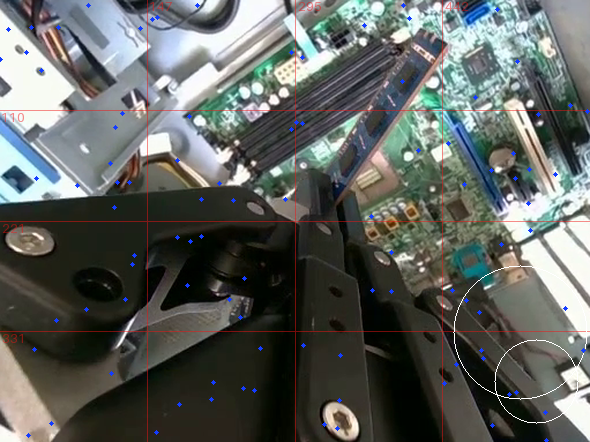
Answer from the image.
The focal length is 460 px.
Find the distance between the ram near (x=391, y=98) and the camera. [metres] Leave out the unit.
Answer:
0.145
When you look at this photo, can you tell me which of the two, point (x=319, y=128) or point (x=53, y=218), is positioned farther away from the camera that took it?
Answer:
point (x=319, y=128)
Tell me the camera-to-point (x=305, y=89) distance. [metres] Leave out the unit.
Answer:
0.323
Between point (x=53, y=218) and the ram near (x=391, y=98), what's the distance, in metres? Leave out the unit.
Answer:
0.106
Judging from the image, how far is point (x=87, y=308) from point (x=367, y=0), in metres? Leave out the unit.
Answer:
0.288
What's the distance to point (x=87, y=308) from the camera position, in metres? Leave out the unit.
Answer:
0.066
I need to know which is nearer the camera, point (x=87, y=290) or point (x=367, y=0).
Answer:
point (x=87, y=290)
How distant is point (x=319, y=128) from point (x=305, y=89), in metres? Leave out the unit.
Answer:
0.031
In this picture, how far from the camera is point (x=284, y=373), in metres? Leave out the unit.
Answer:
0.074
